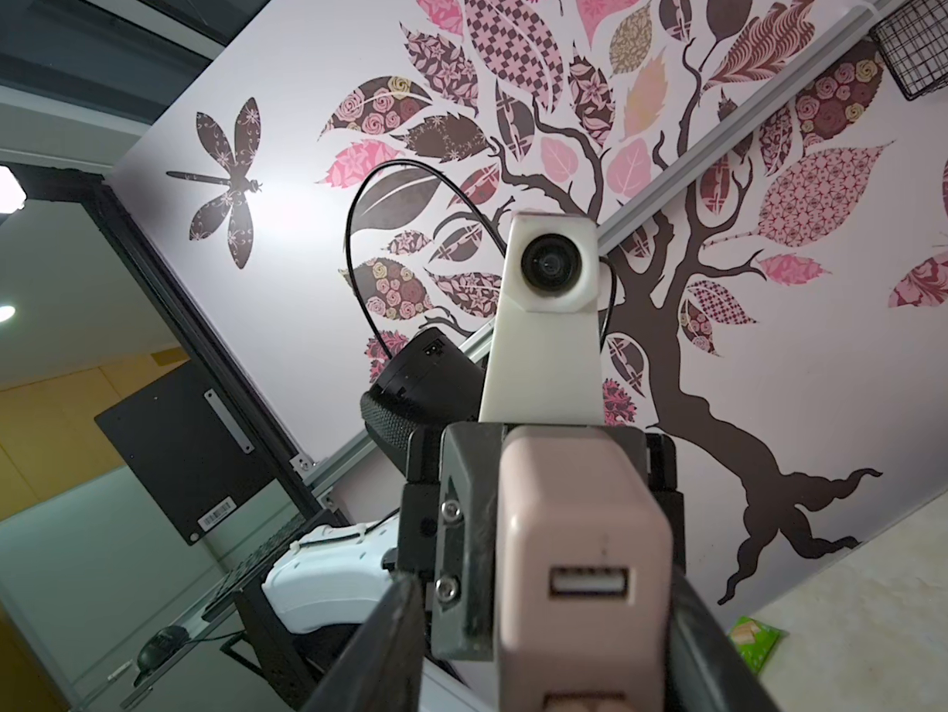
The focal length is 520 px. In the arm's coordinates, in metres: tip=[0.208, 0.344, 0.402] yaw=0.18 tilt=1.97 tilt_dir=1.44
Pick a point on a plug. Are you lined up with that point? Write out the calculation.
Plug: at (581, 549)
Going straight down, the gripper lands at: (539, 601)
Offset right in the image ≈ 0.014 m
Offset up in the image ≈ -0.018 m (as if seen from straight overhead; perspective puts the point's pixel above the landing spot)
Image right, in the arm's axes = (cos(yaw), sin(yaw)) = (cos(0.18), sin(0.18)) = (0.984, 0.179)
Image up, in the arm's axes = (-sin(yaw), cos(yaw)) = (-0.179, 0.984)
Move = offset right * image right + offset up * image up = 0.014 * (0.984, 0.179) + (-0.018) * (-0.179, 0.984) = (0.017, -0.015) m
New position = tip + move = (0.208, 0.344) + (0.017, -0.015) = (0.225, 0.329) m
Length of the move = sqrt(0.017^2 + (-0.015)^2) = 0.023 m
Lined up (within 0.02 m)? 0.023 >= 0.02, so no
